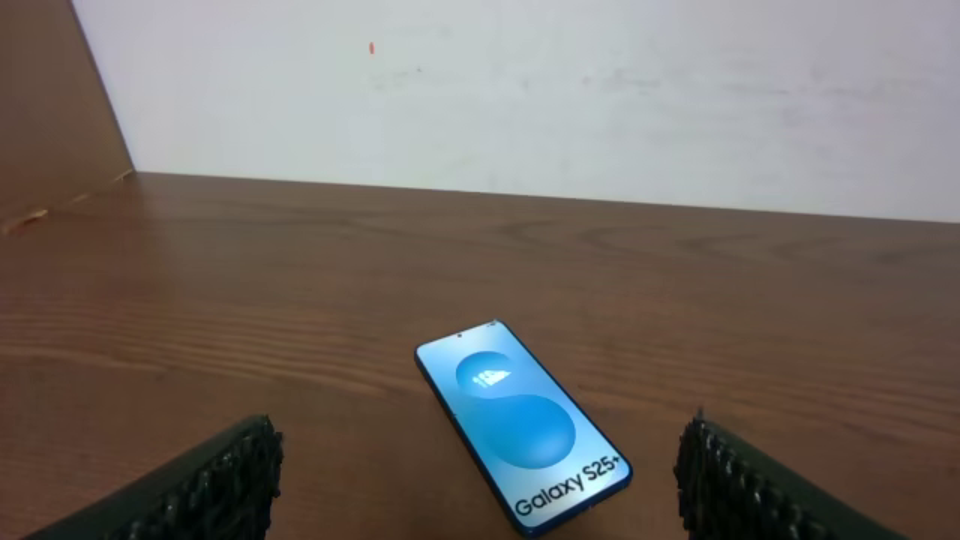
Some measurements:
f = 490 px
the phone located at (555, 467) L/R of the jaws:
right
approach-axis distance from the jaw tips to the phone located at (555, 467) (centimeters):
12.4
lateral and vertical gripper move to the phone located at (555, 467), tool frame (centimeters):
right 4.1, down 14.5
